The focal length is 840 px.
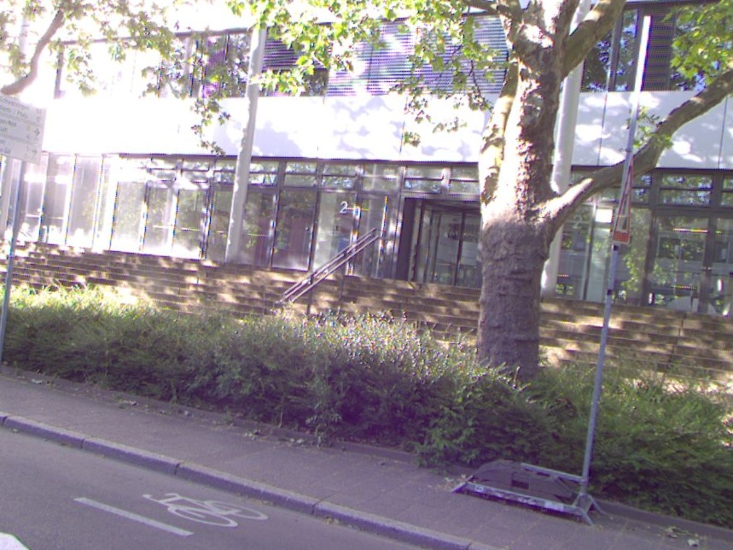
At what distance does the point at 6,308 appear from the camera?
10.7 metres

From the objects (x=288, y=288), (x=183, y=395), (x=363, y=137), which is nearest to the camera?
(x=183, y=395)

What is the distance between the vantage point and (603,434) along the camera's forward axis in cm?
814

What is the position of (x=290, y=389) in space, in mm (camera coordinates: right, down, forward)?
(-841, 1217, 9185)

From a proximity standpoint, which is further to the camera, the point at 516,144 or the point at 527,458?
the point at 516,144

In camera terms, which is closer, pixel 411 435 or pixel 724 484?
pixel 724 484

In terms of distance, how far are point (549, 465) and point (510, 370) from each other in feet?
3.54

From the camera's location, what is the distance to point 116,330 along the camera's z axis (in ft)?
35.6

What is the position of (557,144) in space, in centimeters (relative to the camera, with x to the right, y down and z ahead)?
(195, -130, 920)

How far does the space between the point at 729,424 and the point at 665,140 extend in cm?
289

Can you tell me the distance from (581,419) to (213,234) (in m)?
24.7

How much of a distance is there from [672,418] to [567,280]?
41.8 ft

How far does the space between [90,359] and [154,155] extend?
1692 cm

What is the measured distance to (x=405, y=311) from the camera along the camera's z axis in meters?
16.9

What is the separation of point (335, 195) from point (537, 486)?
1788 centimetres

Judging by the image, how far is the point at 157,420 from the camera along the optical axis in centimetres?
912

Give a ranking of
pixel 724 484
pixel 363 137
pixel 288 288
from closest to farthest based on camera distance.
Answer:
pixel 724 484 < pixel 288 288 < pixel 363 137

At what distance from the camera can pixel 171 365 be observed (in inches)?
394

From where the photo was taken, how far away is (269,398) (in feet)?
30.5

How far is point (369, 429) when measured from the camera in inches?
351

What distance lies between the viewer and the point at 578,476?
7952 mm

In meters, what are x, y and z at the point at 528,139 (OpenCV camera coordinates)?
(1.61, -1.32, 8.93)

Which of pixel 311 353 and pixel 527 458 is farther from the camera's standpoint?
pixel 311 353
